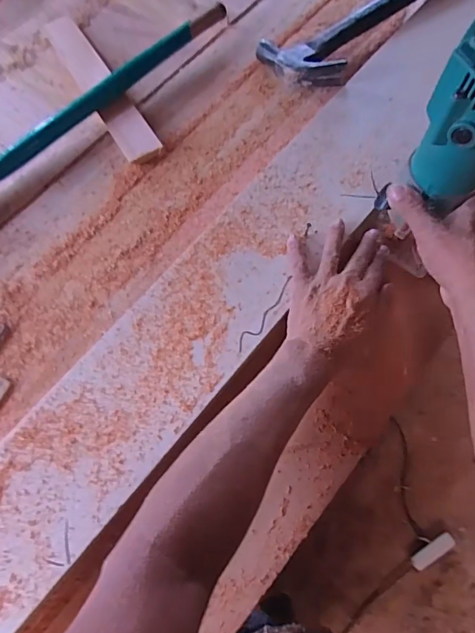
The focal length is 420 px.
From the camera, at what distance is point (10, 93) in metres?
0.627

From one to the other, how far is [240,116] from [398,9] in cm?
27.8

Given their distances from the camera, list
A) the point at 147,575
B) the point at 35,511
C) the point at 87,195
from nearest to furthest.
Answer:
the point at 147,575 → the point at 35,511 → the point at 87,195

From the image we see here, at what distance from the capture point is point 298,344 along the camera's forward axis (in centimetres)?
40.6

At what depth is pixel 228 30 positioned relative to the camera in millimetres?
650

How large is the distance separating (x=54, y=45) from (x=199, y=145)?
30.2 cm

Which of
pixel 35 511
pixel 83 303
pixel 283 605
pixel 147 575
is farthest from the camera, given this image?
pixel 283 605

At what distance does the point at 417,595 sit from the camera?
1064 millimetres

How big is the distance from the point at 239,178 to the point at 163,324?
22.4cm

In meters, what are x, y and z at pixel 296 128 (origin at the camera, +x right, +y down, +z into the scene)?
(0.078, -0.251, 0.575)

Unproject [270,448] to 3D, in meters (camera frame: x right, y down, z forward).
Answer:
(0.027, 0.108, 0.346)

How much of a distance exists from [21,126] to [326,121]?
427 mm

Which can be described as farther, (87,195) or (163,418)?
(87,195)

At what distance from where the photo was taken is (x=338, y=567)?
1.149 meters

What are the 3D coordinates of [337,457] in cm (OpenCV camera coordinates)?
(9.9, 14.0, 42.1)

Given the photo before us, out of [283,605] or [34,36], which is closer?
[34,36]

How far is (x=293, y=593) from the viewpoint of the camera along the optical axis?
3.739 feet

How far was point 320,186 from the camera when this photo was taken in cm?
51.7

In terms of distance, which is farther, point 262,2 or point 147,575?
point 262,2

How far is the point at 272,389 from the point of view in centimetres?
37.2

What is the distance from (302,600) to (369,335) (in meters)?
1.019

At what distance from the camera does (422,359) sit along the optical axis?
47.7 cm

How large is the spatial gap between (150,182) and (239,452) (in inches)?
14.89
